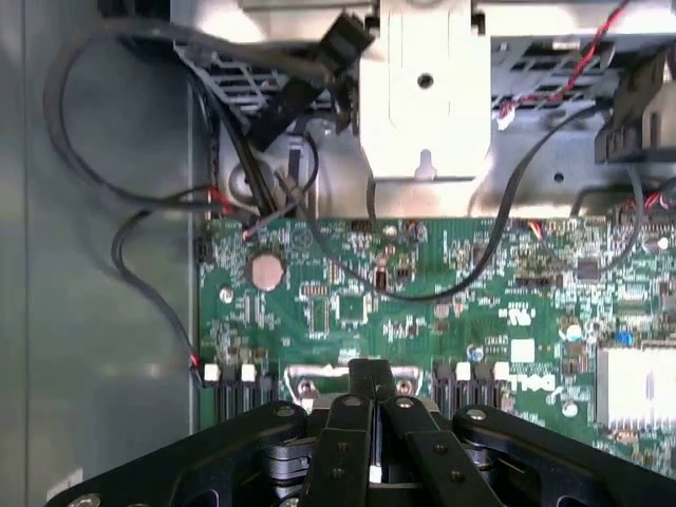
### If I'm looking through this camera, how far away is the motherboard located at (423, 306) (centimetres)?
23.6

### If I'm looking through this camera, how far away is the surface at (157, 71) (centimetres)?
19.9

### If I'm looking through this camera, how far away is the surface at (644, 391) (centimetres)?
22.1

